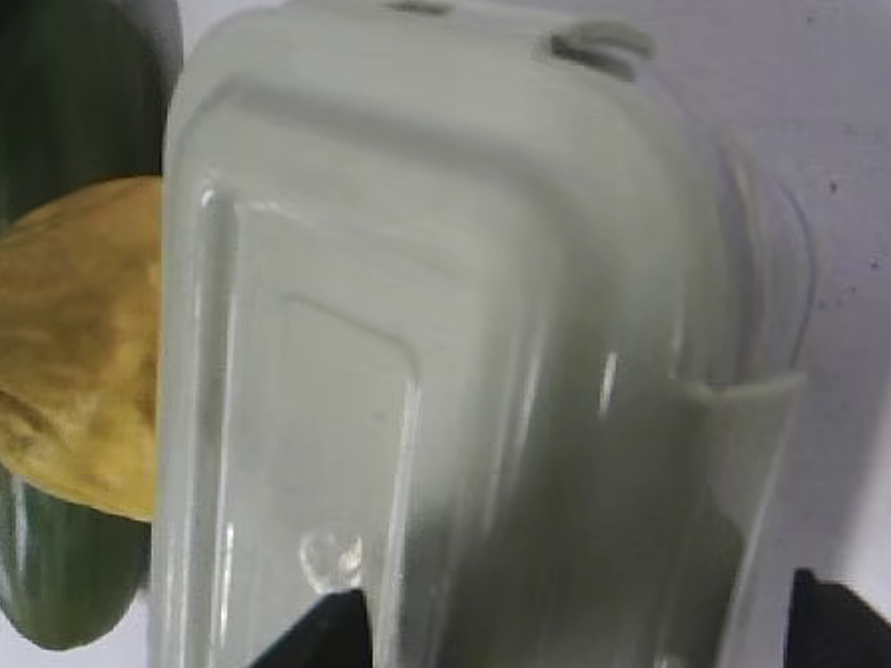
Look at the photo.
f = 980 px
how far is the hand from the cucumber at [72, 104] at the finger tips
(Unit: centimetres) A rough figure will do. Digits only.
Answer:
20
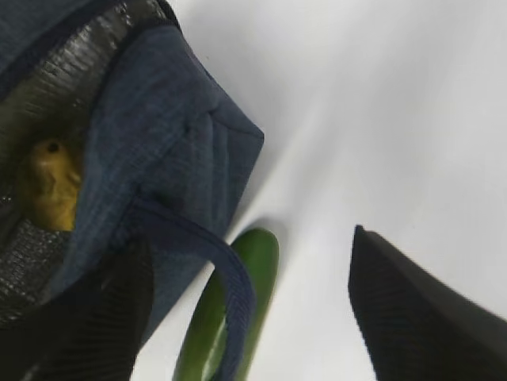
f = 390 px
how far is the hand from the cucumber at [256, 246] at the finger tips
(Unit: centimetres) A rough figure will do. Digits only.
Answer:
14
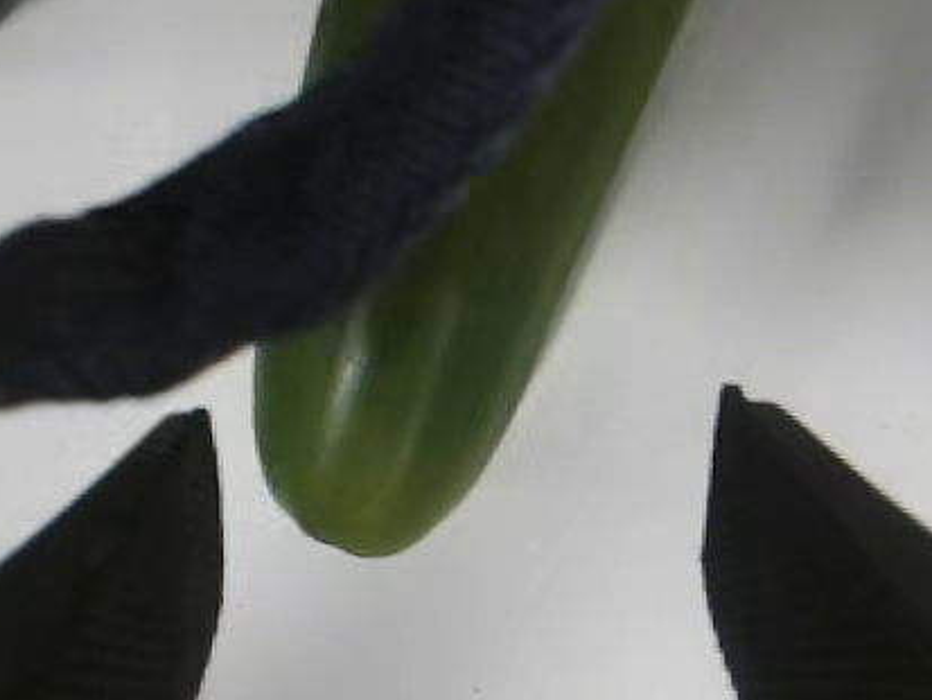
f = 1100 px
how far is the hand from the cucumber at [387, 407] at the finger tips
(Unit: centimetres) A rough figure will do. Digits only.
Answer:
4
